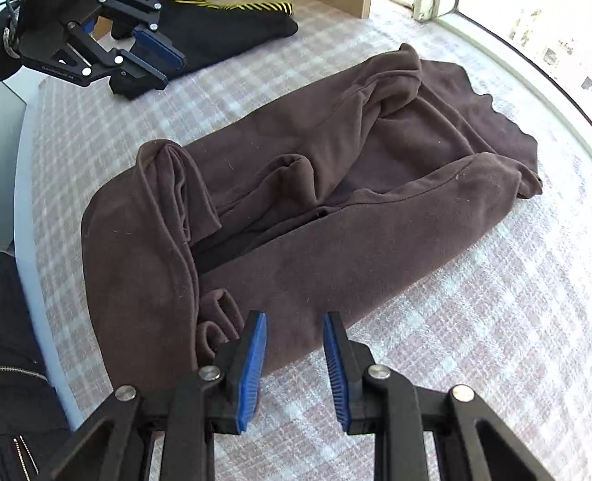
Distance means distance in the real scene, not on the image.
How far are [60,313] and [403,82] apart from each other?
1.776 ft

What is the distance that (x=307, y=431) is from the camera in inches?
9.13

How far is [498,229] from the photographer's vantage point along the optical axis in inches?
10.94

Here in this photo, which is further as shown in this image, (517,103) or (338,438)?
(517,103)

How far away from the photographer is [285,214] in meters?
0.27

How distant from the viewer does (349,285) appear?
8.82 inches

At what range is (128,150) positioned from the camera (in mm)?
341

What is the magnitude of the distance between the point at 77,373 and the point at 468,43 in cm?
86.4

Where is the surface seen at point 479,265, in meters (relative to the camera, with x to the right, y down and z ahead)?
(0.208, 0.027, 0.270)

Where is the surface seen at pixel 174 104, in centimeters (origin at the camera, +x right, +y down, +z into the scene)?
(-17.9, -20.3, 35.7)

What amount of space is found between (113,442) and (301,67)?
470 mm

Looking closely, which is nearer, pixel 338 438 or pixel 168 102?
pixel 338 438

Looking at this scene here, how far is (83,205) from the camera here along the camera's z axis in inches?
12.92

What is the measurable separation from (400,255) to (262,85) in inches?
12.22

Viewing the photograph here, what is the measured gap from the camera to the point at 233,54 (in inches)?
15.43

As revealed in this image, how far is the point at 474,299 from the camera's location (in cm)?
26.0

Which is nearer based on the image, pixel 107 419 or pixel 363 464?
pixel 107 419

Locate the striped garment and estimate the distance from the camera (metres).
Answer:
(219,26), 0.393 metres

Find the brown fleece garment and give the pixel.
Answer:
(339, 197)
